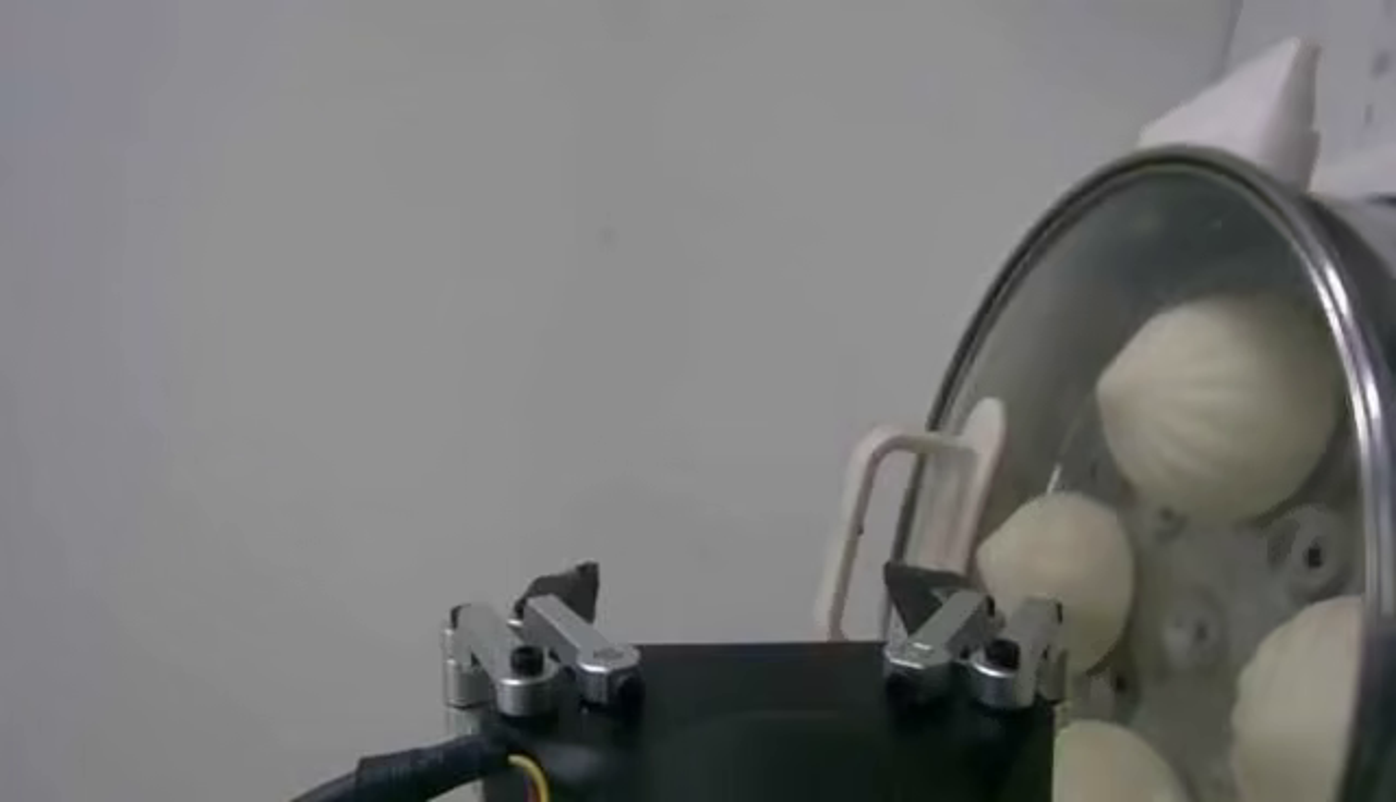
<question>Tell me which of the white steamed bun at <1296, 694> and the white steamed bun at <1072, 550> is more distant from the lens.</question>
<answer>The white steamed bun at <1072, 550>.</answer>
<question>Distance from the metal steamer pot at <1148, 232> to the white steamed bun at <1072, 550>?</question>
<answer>13.1cm.</answer>
